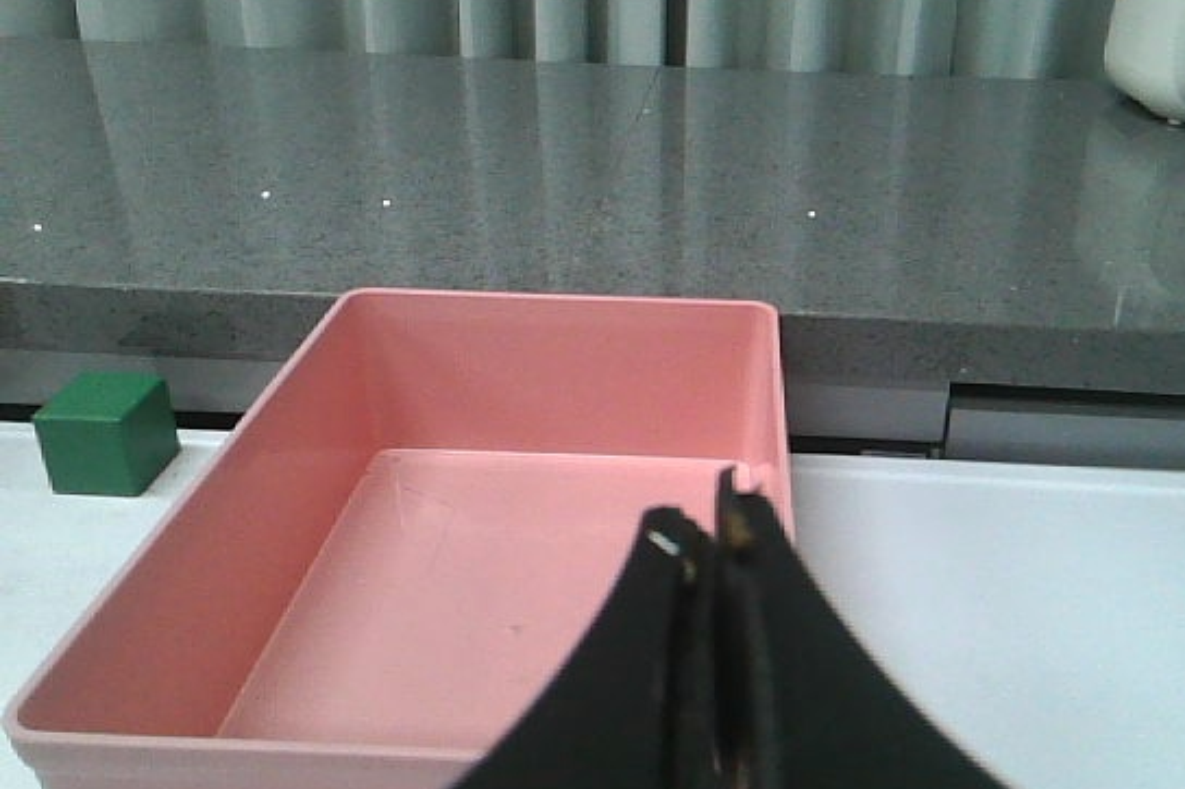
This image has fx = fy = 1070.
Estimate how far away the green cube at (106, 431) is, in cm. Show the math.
Real span ≈ 6.9 cm
Endpoints: (106, 371), (106, 495)
Span in the image = 495 − 371 = 124 px
Depth = focal length × real span / span in the image = 1070 × 6.9 / 124 = 59.5 cm
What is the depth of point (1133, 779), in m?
0.43
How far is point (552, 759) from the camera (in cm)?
6.9
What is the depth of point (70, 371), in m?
0.64
